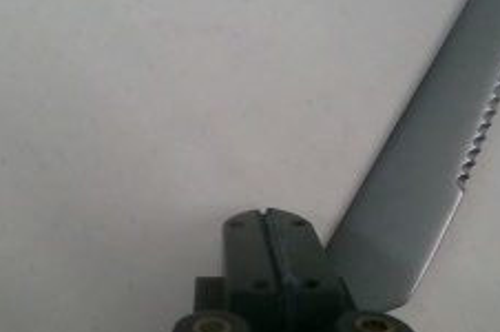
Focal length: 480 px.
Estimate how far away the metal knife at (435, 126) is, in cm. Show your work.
Actual size ≈ 1.9 cm
Endpoints: (406, 111), (479, 151)
Size in pixels = √((479 - 406)² + (151 - 111)²) = 83 px
Distance from the camera = focal length × actual size / size in pixels = 480 × 1.9 / 83 = 11.0 cm
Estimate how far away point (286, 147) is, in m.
0.117
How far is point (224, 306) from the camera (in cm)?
8.3
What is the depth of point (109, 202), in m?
0.120
